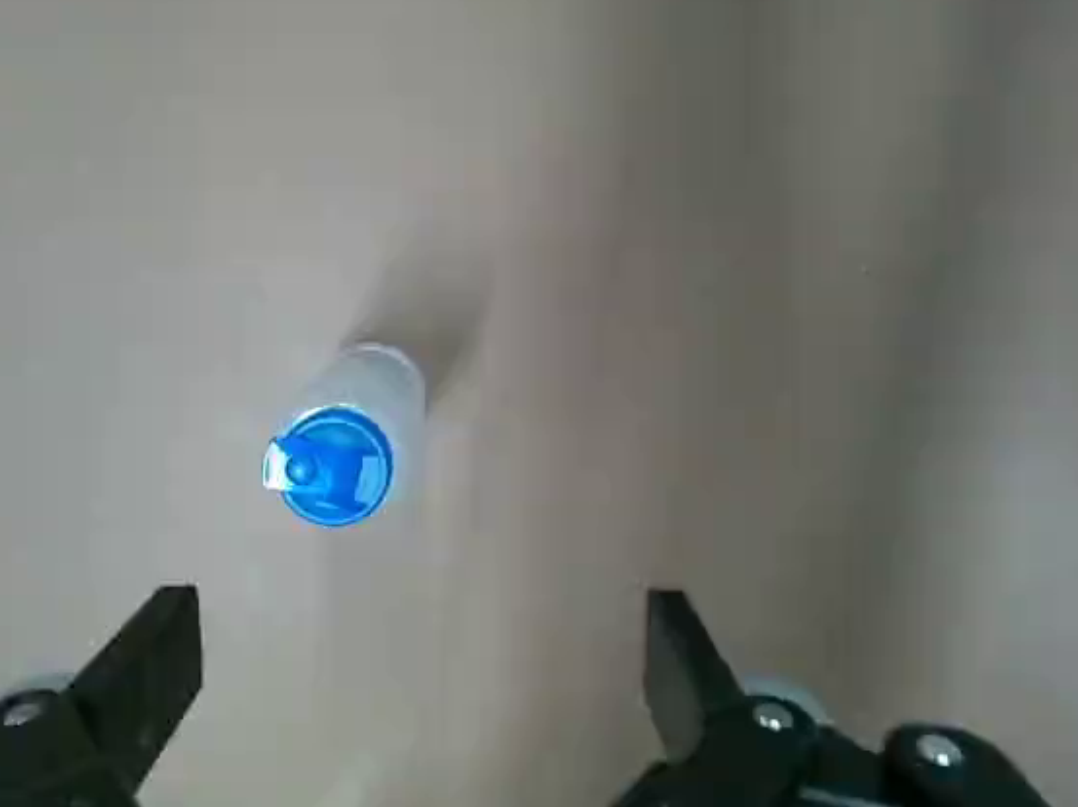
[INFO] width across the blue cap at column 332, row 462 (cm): 6.5
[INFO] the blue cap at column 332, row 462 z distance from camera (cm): 41.0
